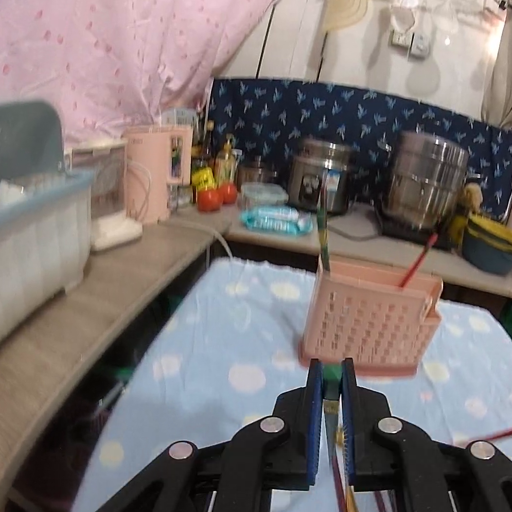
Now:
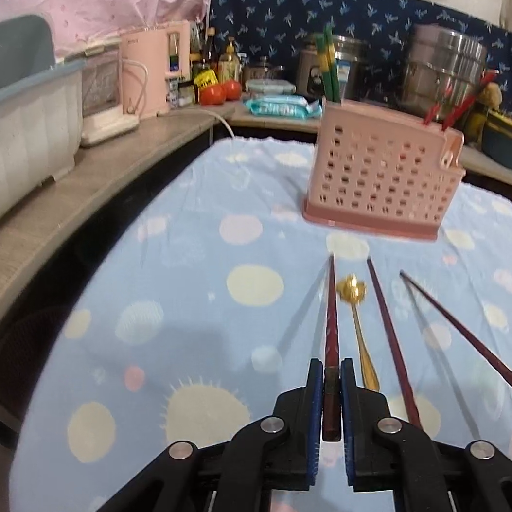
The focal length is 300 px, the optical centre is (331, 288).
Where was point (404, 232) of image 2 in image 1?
[387, 373]
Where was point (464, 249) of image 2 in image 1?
[440, 382]
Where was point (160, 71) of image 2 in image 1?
[162, 176]
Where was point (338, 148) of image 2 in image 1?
[332, 311]
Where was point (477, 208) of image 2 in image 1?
[454, 330]
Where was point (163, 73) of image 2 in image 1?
[165, 178]
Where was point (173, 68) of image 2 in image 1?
[174, 173]
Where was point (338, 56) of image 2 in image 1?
[329, 167]
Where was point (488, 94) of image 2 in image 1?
[469, 196]
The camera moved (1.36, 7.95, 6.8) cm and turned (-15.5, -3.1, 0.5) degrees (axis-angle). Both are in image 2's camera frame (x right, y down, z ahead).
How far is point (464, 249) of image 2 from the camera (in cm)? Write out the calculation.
In image 1: (440, 382)
Lens distortion: too large to triangulate
Depth: about 38.4 cm
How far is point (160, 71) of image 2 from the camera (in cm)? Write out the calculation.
In image 1: (162, 176)
Lens distortion: too large to triangulate
Depth: about 47.6 cm
